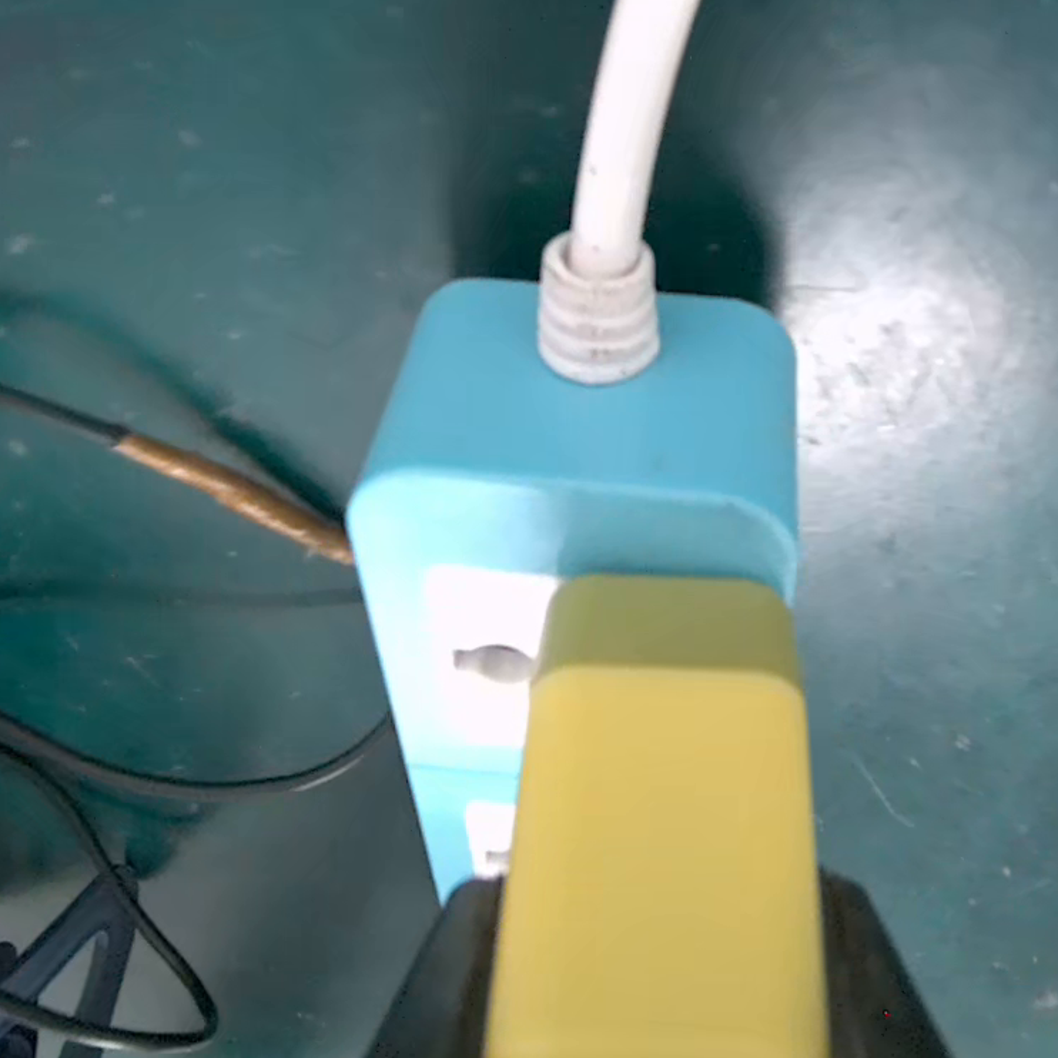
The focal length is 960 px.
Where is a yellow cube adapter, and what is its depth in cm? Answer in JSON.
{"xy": [655, 976], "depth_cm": 7.2}
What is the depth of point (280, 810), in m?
0.218
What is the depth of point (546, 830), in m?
0.080
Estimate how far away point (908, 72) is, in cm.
11.7
